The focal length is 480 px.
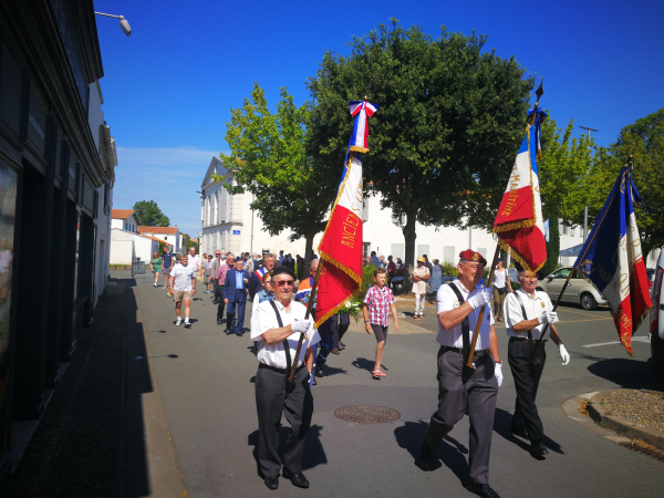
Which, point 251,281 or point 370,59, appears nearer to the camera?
point 251,281

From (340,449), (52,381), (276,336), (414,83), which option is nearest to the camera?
(276,336)

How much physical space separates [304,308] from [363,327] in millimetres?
9739

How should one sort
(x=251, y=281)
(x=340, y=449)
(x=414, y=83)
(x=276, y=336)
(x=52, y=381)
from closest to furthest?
1. (x=276, y=336)
2. (x=340, y=449)
3. (x=52, y=381)
4. (x=251, y=281)
5. (x=414, y=83)

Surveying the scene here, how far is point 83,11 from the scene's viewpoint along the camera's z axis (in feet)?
24.1

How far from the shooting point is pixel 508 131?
16734mm

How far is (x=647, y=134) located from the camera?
39688 mm

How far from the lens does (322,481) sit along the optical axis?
415cm

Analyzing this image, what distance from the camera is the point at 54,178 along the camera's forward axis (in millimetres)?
5805

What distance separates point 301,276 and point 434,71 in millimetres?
10271

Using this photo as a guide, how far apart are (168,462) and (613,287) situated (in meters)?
4.70

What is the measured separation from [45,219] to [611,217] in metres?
6.14

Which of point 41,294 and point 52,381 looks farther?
point 52,381

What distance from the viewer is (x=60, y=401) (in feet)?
19.5

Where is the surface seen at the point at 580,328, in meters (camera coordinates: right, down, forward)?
(7.25, 2.31, 14.05)

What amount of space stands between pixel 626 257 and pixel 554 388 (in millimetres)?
3483

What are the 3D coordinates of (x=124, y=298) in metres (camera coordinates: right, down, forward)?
(-8.22, 1.95, 19.08)

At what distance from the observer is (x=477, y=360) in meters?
4.18

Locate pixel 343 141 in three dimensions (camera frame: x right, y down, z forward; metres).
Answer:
(0.43, -4.02, 17.92)

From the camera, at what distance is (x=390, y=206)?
22609 mm

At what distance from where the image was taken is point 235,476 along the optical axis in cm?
423

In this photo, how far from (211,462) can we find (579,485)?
3291mm

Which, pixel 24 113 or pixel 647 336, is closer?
pixel 24 113
